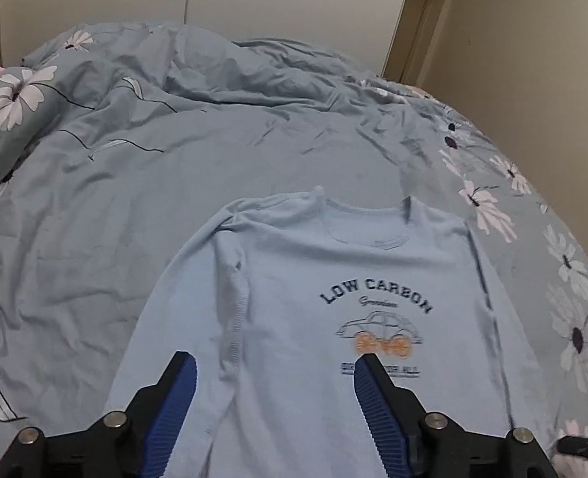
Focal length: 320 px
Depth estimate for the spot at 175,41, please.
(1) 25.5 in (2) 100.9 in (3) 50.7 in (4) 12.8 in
1
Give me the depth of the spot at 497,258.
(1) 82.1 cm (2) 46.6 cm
2
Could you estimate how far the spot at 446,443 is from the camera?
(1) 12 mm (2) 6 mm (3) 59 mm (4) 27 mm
3
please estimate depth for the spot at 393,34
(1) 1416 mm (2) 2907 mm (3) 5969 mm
1
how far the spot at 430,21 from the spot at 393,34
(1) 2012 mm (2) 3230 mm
1
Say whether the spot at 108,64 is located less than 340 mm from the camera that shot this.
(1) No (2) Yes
1
